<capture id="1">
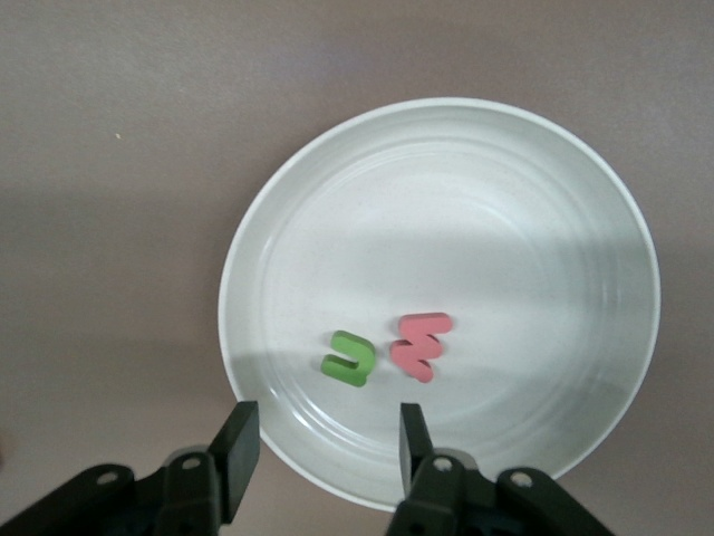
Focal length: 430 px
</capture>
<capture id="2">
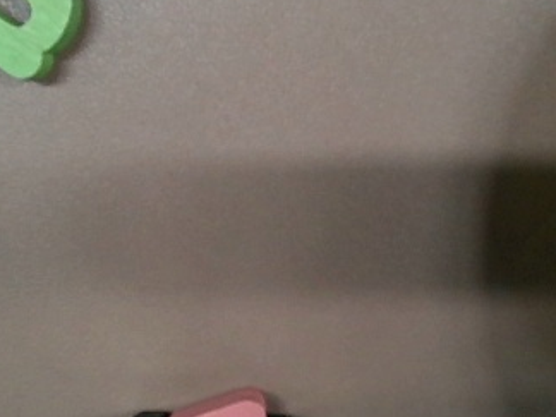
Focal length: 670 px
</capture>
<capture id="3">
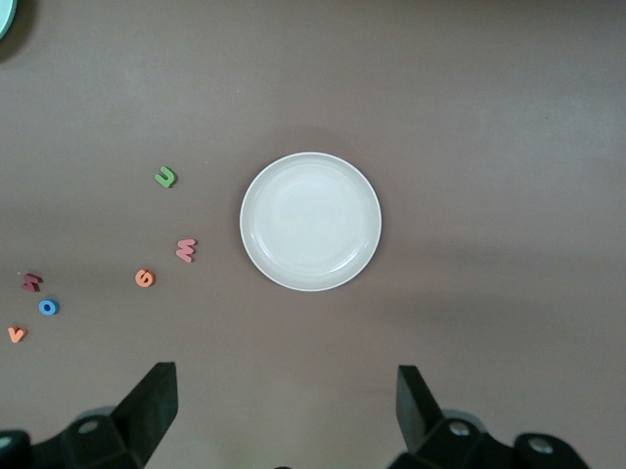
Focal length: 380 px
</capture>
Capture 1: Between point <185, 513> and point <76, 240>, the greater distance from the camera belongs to point <76, 240>.
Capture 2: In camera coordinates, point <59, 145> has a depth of 14 centimeters.
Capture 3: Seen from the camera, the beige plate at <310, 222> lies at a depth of 55 centimeters.
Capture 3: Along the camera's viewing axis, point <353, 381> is 60 centimeters out.
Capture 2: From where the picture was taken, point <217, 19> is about 14 centimeters away.
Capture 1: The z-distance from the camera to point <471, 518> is 10 centimeters.
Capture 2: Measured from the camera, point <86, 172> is 14 centimeters away.
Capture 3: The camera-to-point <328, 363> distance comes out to 60 centimeters.
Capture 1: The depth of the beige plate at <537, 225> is 20 centimeters.
